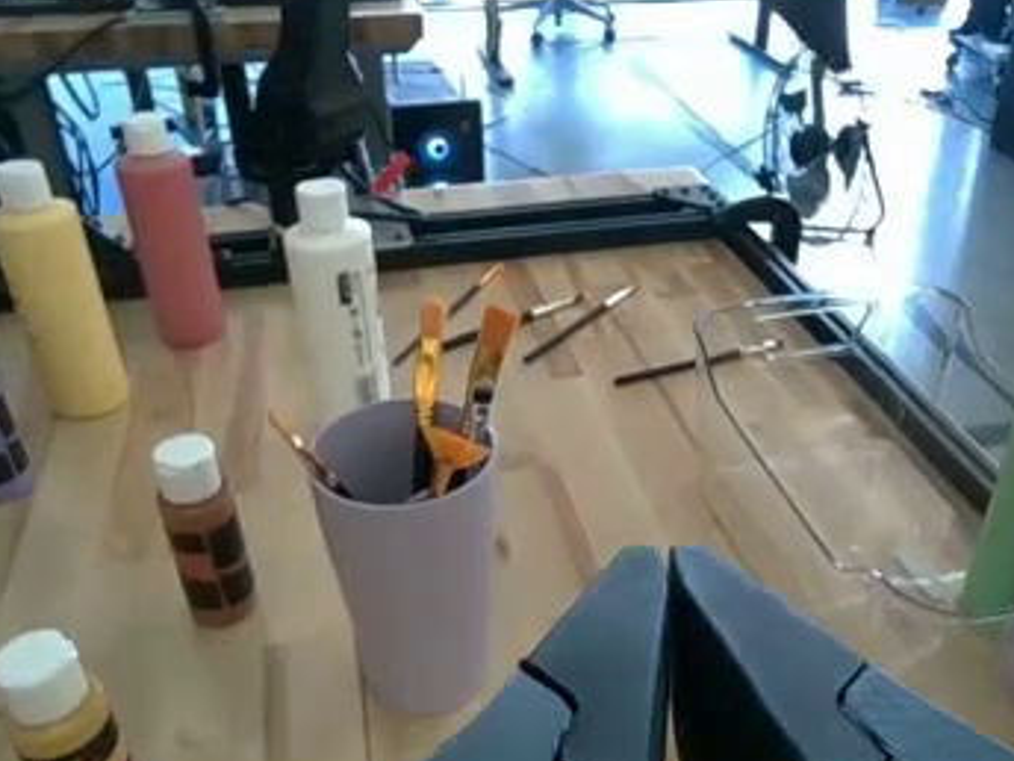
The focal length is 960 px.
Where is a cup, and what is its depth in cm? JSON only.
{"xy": [411, 547], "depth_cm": 37.8}
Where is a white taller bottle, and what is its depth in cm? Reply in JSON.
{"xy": [325, 243], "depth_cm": 52.7}
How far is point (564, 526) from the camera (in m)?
0.546
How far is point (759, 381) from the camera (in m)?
0.679
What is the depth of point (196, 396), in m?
0.649
